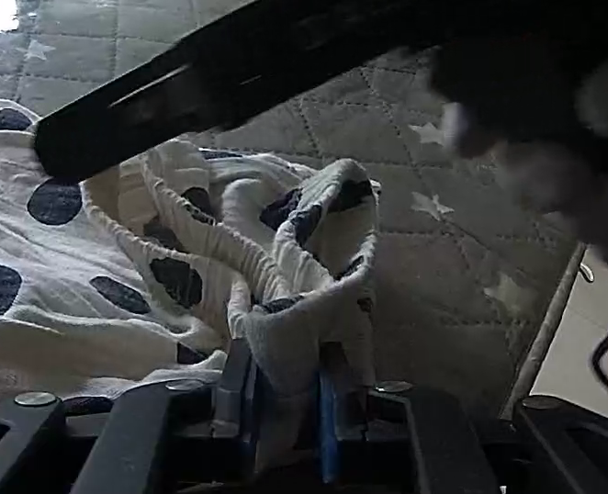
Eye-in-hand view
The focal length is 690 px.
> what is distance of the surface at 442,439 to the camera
The surface at 442,439 is at a depth of 0.088m.
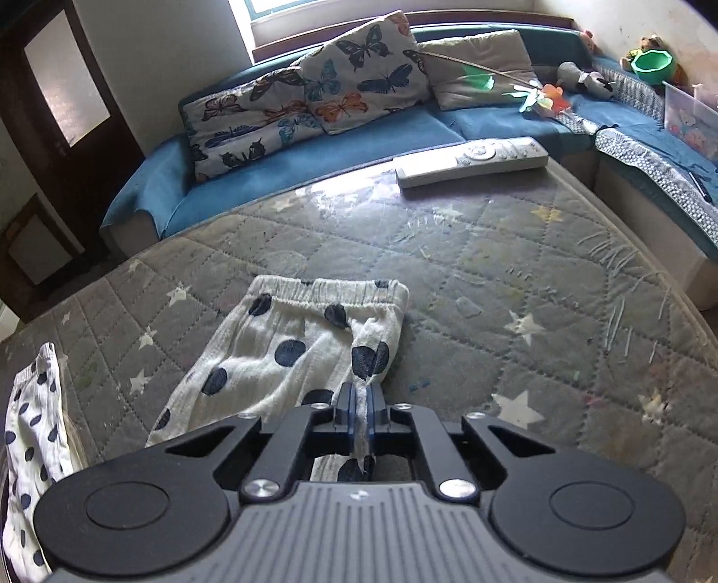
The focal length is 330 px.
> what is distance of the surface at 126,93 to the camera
The surface at 126,93 is at a depth of 1.165m.
